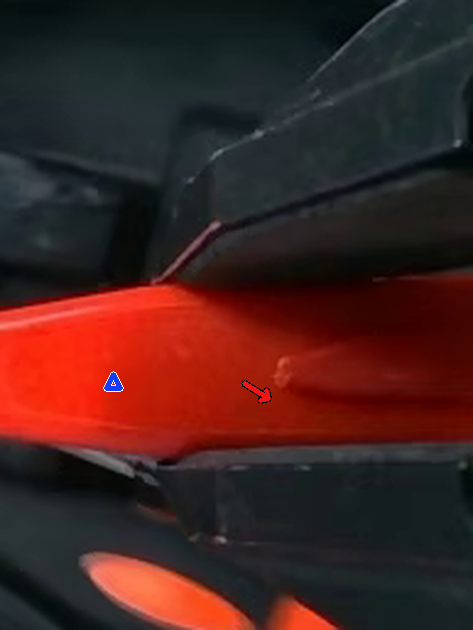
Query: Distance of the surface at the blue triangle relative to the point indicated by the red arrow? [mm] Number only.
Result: 15
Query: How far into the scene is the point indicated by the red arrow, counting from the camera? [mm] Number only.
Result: 87
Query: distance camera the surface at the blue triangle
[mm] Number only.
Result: 92
